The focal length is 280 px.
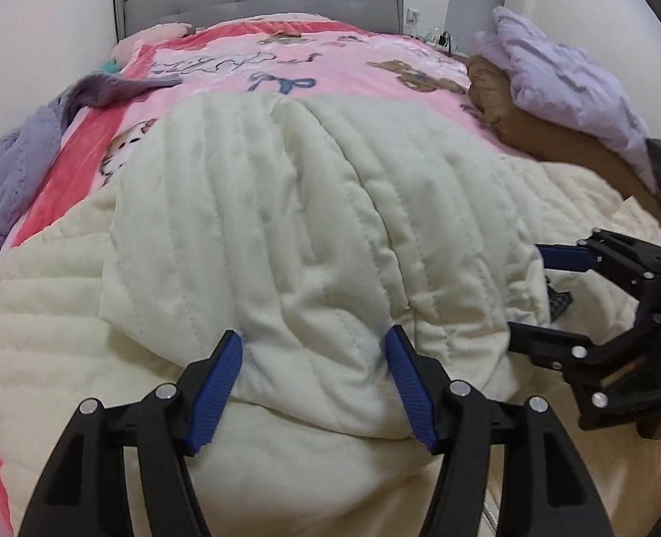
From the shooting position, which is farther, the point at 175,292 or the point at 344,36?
the point at 344,36

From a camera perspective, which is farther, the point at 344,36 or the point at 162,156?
the point at 344,36

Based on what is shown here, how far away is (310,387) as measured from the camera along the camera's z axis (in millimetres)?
98

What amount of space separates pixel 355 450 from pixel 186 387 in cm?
6.6

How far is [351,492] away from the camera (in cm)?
8.2

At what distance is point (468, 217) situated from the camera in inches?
4.62

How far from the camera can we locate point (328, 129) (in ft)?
0.421

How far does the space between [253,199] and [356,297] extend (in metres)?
0.059

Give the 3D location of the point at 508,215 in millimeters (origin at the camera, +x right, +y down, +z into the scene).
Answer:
(92, -27, 123)

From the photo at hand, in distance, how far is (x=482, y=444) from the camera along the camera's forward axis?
0.051m

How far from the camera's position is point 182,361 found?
95 millimetres

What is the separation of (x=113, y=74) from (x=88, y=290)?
57.3 cm

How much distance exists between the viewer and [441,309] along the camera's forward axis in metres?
0.110

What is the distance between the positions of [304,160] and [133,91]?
1.816ft

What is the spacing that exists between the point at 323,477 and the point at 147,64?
1.004 meters

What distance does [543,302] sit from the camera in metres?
0.121

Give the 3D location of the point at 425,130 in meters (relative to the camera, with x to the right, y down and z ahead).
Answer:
(0.055, -0.078, 0.140)

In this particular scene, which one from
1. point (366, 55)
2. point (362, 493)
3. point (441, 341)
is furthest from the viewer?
point (366, 55)

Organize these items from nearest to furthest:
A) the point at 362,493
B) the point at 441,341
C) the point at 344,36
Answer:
the point at 362,493
the point at 441,341
the point at 344,36

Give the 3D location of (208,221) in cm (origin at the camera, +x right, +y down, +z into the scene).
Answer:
(-5.0, -2.0, 10.9)

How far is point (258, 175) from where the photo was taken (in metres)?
0.118

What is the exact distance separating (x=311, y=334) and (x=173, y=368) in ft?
0.216

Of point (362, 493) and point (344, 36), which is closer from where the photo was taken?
point (362, 493)
